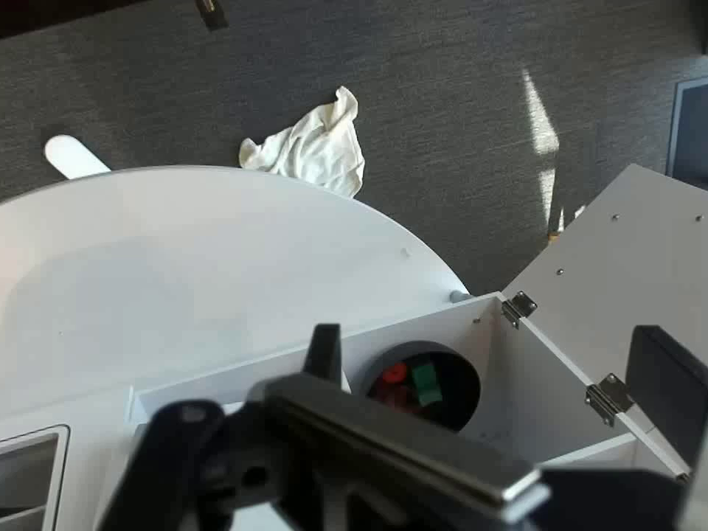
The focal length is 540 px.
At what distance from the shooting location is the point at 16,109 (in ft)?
4.175

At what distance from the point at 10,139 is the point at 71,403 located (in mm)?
882

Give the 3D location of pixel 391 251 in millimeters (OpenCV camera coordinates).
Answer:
(54, -20, 772)

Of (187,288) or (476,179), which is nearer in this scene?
(187,288)

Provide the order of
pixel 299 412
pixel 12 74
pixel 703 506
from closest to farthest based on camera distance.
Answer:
pixel 703 506 → pixel 299 412 → pixel 12 74

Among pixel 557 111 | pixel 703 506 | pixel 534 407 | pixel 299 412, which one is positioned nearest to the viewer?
pixel 703 506

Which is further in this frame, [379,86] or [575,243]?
[379,86]

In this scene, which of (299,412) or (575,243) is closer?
(299,412)

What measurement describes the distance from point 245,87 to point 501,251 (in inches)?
36.67

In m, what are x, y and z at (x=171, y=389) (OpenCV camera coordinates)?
(-0.231, 0.158, 0.702)

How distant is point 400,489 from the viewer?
84 millimetres

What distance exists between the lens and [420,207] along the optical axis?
1605 millimetres

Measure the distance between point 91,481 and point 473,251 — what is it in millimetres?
1360

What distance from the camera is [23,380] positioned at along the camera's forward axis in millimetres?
731

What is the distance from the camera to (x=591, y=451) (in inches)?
19.12

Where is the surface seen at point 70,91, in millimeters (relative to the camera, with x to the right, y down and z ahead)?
(-645, -399, 1278)

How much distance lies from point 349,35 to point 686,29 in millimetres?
1033

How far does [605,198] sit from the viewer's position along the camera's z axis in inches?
28.34

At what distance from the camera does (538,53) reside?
4.866 ft

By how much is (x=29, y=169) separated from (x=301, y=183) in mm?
948

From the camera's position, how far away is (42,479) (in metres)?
0.618

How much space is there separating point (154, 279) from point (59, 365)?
174 millimetres

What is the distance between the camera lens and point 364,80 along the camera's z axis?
140.5cm
